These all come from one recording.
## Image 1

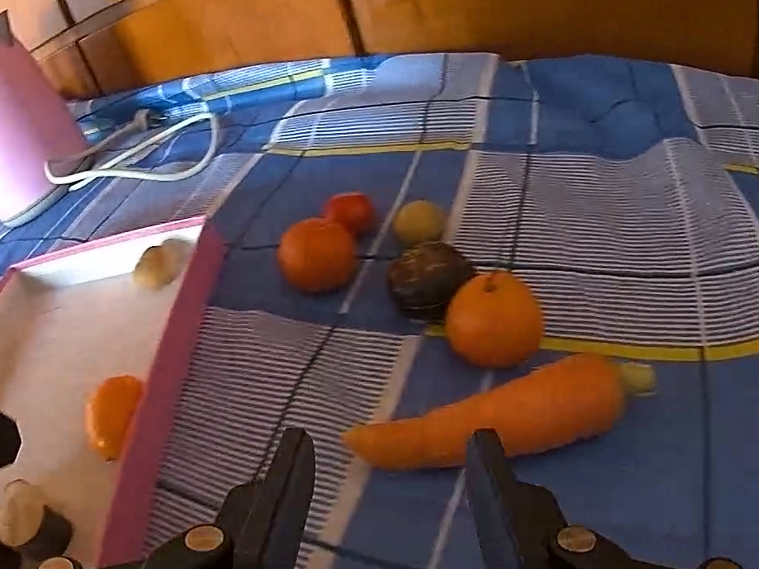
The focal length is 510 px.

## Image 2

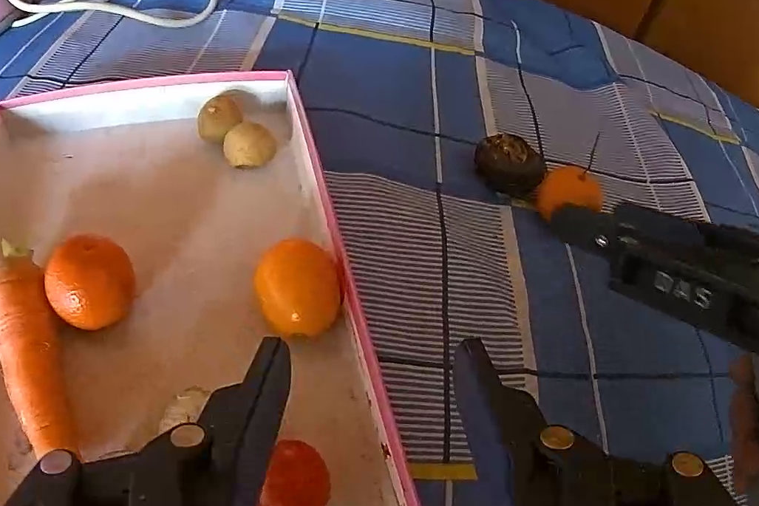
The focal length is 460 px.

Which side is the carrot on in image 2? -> Left.
